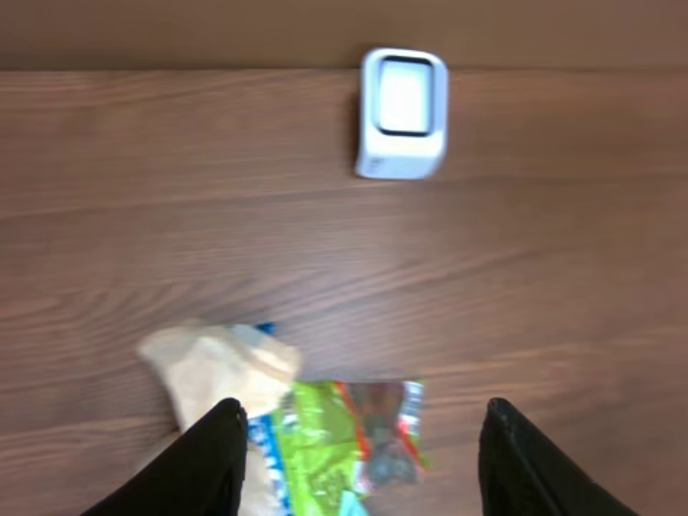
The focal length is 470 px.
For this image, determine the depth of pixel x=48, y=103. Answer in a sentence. I'd say 20.2 inches.
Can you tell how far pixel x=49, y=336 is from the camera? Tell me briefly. 17.8 inches or so.
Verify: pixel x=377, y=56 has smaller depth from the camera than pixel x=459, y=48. yes
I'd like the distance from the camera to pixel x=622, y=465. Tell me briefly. Roughly 20.4 inches from the viewpoint.
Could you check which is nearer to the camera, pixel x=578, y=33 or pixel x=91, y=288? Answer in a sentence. Pixel x=91, y=288 is closest.
